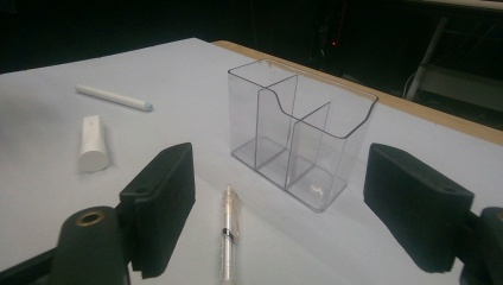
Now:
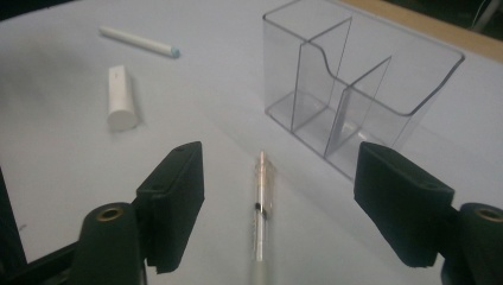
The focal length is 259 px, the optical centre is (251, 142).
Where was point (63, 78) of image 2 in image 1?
[34, 127]
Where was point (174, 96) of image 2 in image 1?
[146, 142]
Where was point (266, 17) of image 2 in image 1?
[230, 71]
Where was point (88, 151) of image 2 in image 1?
[54, 191]
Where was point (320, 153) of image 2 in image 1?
[282, 186]
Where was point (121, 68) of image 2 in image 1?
[96, 117]
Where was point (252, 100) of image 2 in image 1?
[219, 145]
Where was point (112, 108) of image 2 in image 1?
[83, 150]
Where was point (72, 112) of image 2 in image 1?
[41, 156]
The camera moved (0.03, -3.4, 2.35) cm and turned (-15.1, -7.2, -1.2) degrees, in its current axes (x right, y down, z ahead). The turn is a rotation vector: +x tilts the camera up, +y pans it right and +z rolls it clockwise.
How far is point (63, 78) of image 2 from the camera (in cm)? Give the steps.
In image 1: (34, 127)
Lens distortion: small
Corrected for the turn = (34, 127) rotated by (15.1, 7.2, 1.2) degrees = (76, 56)
Shift in y = 56 - 78 = -22 px
Pixels from centre = 56 - 142 = -86 px
Depth = (focal length · move down - pixels from centre · move ahead) / shift = (259 · (-3.4) - (-86) · 2.35) / (-22) = (-880.6 - (-202.1)) / (-22) = -678.5 / (-22) = 30.8 cm
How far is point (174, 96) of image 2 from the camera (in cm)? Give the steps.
In image 1: (146, 142)
Lens distortion: small
Corrected for the turn = (146, 142) rotated by (15.1, 7.2, 1.2) degrees = (180, 72)
Shift in y = 72 - 96 = -24 px
Pixels from centre = 72 - 142 = -70 px
Depth = (focal length · move down - pixels from centre · move ahead) / shift = (259 · (-3.4) - (-70) · 2.35) / (-24) = (-880.6 - (-164.5)) / (-24) = -716.1 / (-24) = 29.8 cm
